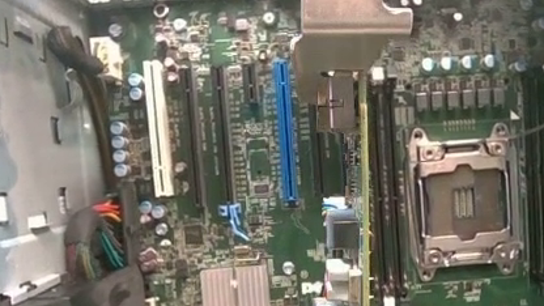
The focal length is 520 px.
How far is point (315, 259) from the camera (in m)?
0.348
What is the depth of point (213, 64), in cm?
33.6
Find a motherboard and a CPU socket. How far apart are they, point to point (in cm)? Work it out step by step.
Motherboard: pixel (481, 161), depth ~ 34.3 cm
CPU socket: pixel (463, 212), depth ~ 34.7 cm
Difference across the image ~ 3.6 cm
Depth difference = 34.7 - 34.3 = 0.4 cm
Straight-line distance = sqrt(difference across the image**2 + depth difference**2) = sqrt(3.6**2 + 0.4**2) = 3.6 cm
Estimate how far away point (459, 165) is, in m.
0.343
